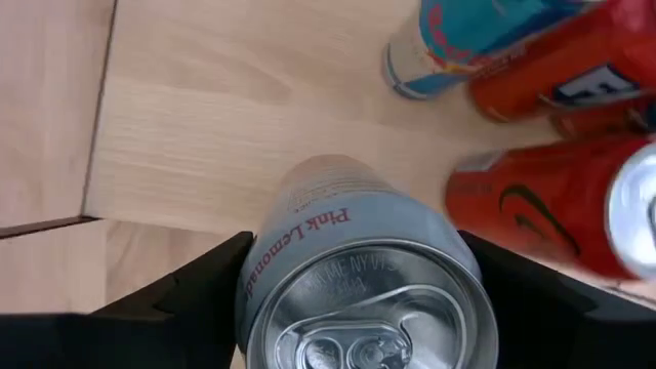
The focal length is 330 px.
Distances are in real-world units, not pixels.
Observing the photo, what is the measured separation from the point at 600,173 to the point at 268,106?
18.4 cm

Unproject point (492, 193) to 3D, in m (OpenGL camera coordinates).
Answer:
(0.095, -0.004, -0.188)

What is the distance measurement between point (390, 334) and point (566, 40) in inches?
6.77

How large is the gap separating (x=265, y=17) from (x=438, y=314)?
222mm

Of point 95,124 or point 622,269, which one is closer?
point 622,269

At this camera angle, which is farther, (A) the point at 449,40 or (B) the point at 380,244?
(A) the point at 449,40

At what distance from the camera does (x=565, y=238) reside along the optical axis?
0.472ft

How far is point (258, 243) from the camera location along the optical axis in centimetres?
8.4

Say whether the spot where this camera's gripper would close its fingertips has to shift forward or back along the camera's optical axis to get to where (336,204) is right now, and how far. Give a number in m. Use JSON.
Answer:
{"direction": "back", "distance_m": 0.032}

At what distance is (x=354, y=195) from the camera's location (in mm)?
79

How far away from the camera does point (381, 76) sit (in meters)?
0.239

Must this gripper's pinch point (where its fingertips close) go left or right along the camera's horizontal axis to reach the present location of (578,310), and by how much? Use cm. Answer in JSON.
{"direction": "right", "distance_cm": 3.4}

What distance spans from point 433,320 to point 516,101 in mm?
188

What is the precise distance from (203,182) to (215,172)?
10mm

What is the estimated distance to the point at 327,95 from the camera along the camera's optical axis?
23.3 centimetres

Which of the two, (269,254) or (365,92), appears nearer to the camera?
(269,254)

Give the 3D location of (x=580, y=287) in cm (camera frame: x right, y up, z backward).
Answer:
(5.2, -2.0, -6.7)

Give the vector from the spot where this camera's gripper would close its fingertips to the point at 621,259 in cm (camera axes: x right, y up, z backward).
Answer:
(10.5, -1.0, -1.9)

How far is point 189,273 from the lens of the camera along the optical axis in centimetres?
7.5

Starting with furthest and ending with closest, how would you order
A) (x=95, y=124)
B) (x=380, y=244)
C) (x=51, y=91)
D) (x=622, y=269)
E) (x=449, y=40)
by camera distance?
(x=51, y=91), (x=95, y=124), (x=449, y=40), (x=622, y=269), (x=380, y=244)

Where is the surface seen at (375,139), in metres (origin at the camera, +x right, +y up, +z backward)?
(0.036, 0.033, -0.238)

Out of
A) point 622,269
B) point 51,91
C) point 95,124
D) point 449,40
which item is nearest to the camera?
point 622,269

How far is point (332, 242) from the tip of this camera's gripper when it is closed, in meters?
0.043

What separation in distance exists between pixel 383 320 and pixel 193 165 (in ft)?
0.611

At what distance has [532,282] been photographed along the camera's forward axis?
0.070m

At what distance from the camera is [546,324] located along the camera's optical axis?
65 millimetres

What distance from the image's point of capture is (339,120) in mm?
234
